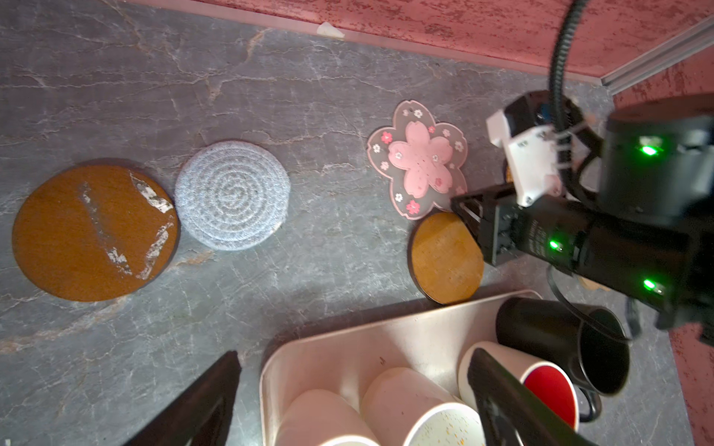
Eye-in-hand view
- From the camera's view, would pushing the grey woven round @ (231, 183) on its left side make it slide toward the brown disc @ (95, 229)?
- no
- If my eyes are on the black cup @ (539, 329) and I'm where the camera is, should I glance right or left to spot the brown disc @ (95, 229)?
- left
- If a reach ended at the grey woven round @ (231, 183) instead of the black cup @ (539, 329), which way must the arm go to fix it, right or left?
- right
